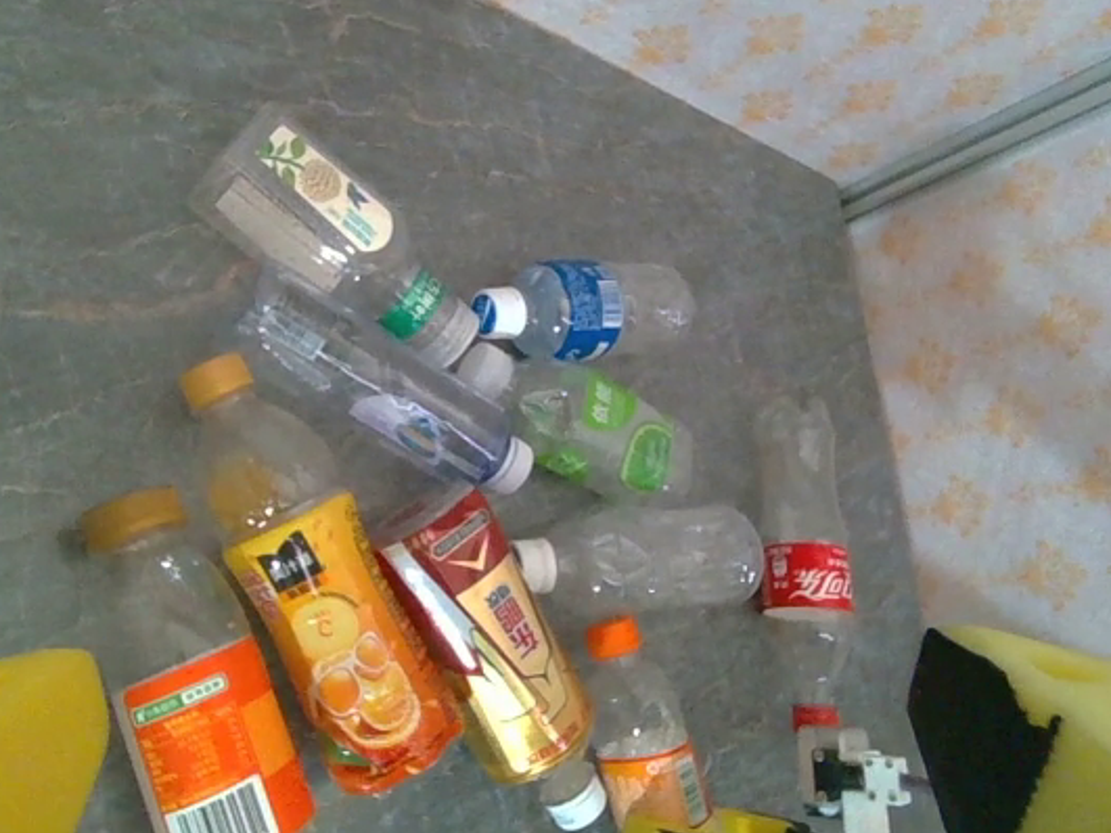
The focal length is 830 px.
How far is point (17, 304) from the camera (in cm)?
36.7
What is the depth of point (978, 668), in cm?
7.9
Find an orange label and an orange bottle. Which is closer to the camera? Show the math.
Orange label: at (203, 729), depth ≈ 30.9 cm
Orange bottle: at (371, 689), depth ≈ 35.1 cm
Depths: 30.9 < 35.1
Closer: orange label
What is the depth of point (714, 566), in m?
0.503
